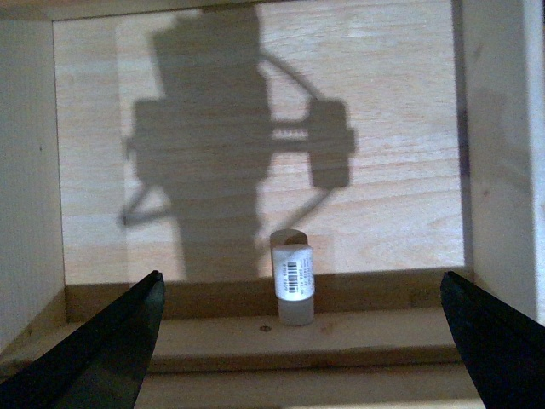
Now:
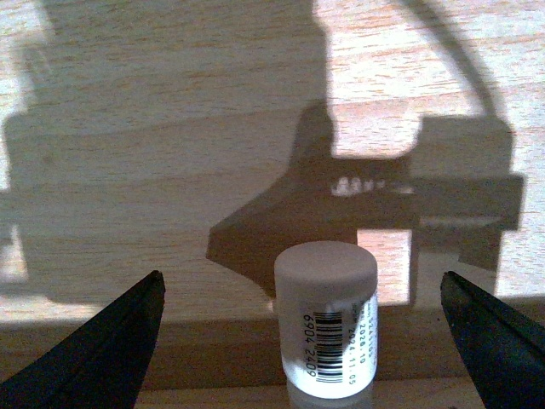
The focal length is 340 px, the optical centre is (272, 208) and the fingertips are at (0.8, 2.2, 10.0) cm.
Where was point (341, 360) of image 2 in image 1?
[297, 282]
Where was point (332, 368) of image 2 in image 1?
[294, 286]
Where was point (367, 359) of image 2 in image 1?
[308, 284]
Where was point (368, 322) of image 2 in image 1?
[307, 268]
